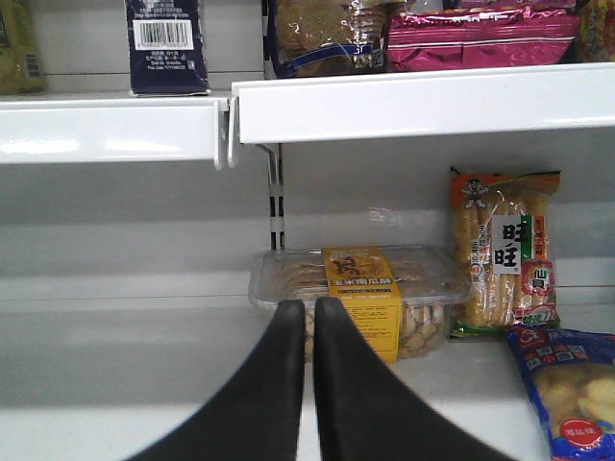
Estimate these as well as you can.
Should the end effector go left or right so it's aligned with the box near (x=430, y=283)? right
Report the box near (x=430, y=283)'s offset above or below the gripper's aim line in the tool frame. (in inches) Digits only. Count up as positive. -7
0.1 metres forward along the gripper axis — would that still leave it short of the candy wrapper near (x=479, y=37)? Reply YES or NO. YES.
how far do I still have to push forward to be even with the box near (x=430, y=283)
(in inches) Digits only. 14
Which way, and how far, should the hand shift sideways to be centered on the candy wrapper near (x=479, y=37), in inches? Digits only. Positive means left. -5
